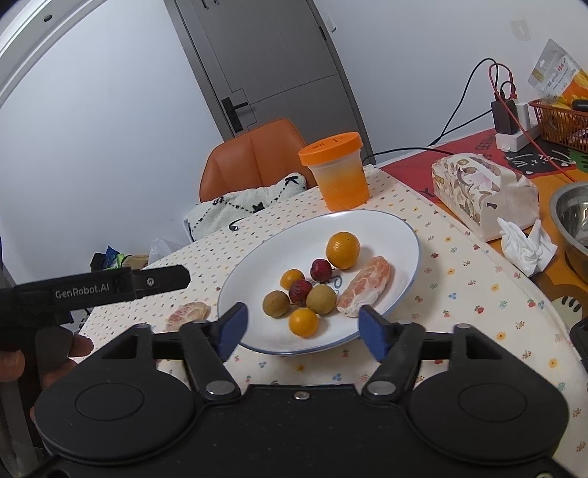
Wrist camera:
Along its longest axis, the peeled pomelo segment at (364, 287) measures 6.4 centimetres.
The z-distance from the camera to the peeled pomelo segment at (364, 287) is 22.7 centimetres.
